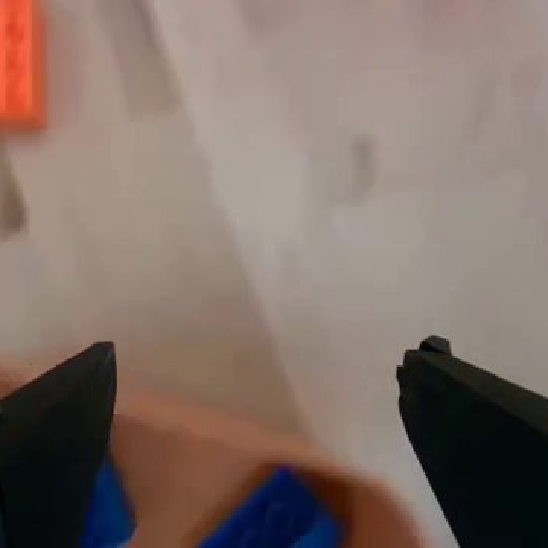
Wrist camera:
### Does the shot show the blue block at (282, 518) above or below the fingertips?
below

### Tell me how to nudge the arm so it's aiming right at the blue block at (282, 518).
22mm to the right, then 114mm down

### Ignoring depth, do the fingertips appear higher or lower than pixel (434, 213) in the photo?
lower

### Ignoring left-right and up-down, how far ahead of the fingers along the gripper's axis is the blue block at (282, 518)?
63mm

